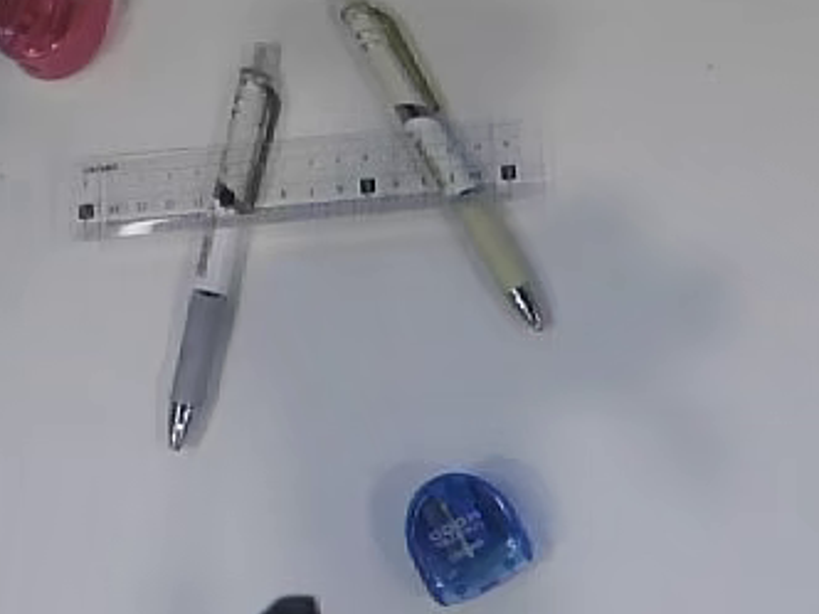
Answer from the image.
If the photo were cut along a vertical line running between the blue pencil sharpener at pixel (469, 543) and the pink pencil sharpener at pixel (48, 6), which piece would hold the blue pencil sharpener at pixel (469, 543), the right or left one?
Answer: right
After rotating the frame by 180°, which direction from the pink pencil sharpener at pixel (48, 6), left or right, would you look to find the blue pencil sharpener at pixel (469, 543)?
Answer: left
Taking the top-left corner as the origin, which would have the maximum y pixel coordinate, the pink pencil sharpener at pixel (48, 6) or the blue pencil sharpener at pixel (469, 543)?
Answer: the blue pencil sharpener
